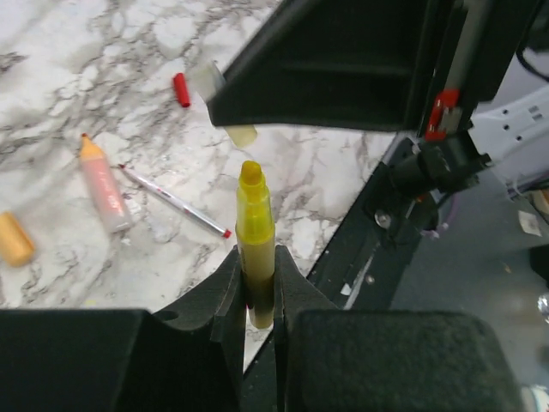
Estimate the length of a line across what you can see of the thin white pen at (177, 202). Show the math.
Physical size ≈ 13.5 cm
Opposite edges: (119, 166), (230, 235)
Size in the image = √((230 - 119)² + (235 - 166)²) = 131 px
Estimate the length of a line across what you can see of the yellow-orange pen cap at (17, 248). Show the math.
Physical size ≈ 3.6 cm
Opposite edges: (17, 221), (17, 265)
Size in the image = 265 - 221 = 44 px
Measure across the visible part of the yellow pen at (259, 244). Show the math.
Physical size ≈ 1.0 cm
Opposite edges: (238, 244), (274, 244)
Size in the image = 274 - 238 = 36 px
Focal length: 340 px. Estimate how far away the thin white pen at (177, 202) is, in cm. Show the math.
Depth = focal length × physical size / size in the image = 340 × 13.5 / 131 = 35.0 cm
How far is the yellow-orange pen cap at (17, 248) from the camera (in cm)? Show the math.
Depth = focal length × physical size / size in the image = 340 × 3.6 / 44 = 27.8 cm
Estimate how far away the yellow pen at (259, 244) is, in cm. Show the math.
Depth = focal length × physical size / size in the image = 340 × 1.0 / 36 = 9.4 cm
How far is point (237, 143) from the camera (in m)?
0.162
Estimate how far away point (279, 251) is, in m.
0.133
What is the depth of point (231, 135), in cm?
15.6
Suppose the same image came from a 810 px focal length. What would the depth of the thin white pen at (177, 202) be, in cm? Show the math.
Depth = focal length × physical size / size in the image = 810 × 13.5 / 131 = 83.5 cm
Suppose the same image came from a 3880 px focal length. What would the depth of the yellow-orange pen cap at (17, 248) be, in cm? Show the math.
Depth = focal length × physical size / size in the image = 3880 × 3.6 / 44 = 317.5 cm
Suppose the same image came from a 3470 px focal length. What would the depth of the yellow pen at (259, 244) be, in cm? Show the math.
Depth = focal length × physical size / size in the image = 3470 × 1.0 / 36 = 96.4 cm
